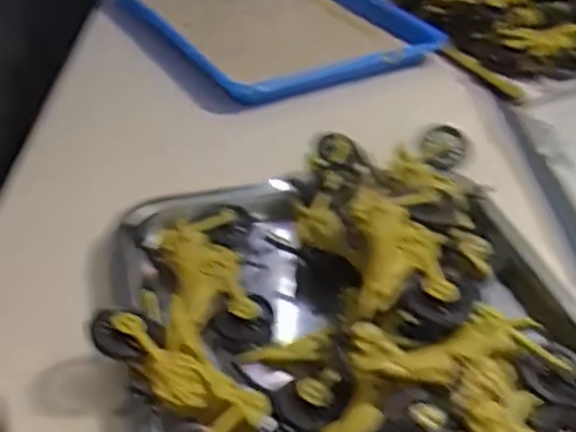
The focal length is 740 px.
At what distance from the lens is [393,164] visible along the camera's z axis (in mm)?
512

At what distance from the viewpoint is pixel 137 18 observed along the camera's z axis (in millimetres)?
763

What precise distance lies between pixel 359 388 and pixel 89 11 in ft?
2.00

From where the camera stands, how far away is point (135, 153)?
652 mm

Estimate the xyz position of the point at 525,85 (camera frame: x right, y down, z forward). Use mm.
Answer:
(228, -126, 708)

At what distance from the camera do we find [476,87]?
2.340ft

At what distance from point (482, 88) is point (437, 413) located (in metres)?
0.44

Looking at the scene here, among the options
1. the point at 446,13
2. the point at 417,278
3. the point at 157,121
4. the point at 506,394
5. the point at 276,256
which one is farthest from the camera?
the point at 446,13

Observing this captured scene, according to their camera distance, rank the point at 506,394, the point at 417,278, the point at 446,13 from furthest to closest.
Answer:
1. the point at 446,13
2. the point at 417,278
3. the point at 506,394

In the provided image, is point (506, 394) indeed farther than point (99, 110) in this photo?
No

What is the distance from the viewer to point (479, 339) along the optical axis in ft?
1.24

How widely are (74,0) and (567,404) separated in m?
0.71

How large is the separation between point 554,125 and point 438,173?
0.23 metres

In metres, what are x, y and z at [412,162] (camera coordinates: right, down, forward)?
(0.086, -0.037, 0.512)

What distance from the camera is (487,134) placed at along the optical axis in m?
0.70

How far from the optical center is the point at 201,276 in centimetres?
45.6

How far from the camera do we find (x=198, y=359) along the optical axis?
387 mm

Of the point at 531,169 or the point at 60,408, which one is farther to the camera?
the point at 531,169

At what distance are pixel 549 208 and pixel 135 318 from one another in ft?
1.57

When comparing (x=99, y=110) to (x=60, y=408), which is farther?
(x=99, y=110)

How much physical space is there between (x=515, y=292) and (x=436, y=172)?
0.322 ft

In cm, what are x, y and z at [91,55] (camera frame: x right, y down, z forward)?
(-20.1, -16.6, 76.2)

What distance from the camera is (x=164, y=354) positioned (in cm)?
38.5
